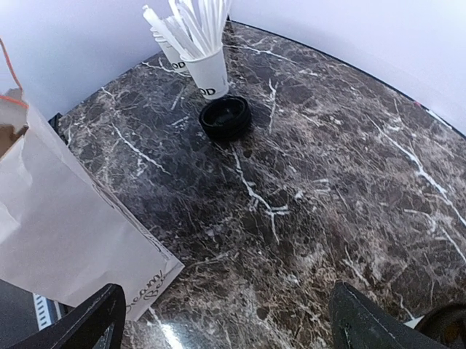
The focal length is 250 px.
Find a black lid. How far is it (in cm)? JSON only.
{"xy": [226, 118], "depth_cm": 43.6}
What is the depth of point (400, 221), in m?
0.281
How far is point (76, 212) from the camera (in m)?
0.177
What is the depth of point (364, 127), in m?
0.384
